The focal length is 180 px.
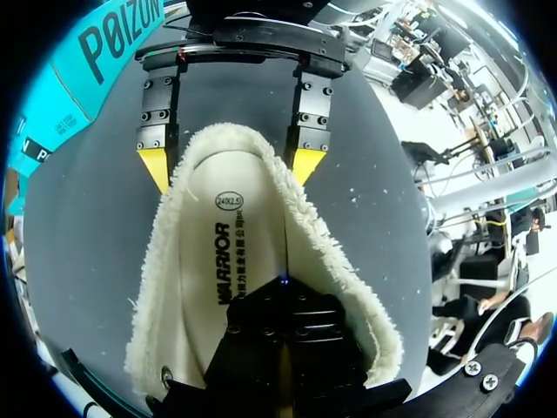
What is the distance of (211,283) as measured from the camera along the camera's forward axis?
0.096 metres

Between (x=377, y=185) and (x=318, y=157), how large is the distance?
99 mm

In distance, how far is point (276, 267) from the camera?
0.110 m

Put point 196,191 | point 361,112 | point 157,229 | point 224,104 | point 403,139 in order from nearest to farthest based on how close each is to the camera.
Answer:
point 157,229, point 196,191, point 224,104, point 361,112, point 403,139

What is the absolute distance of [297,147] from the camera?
102mm

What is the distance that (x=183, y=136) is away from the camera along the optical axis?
13.5 cm

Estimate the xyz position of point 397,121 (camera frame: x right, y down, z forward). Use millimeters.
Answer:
(1068, -869, 1320)

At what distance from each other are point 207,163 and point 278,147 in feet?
0.222

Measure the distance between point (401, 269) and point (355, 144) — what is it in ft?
0.467

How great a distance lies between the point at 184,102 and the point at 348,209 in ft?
0.630

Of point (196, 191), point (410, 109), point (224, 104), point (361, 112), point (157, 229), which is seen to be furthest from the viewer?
point (410, 109)

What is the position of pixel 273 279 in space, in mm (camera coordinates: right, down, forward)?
(-6, 41, 112)

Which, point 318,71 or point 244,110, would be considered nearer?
point 318,71

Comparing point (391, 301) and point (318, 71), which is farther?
point (391, 301)

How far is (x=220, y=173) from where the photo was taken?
108 mm

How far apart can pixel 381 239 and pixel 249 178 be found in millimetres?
135

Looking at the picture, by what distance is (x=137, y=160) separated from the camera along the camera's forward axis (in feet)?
0.398

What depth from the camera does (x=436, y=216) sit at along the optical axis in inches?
28.63

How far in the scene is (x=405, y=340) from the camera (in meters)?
0.150

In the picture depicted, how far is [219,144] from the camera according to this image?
105mm

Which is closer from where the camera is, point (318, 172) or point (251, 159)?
point (251, 159)

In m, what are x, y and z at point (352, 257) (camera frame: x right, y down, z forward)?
(0.060, 0.037, 0.150)

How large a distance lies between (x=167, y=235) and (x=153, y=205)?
6.7 centimetres
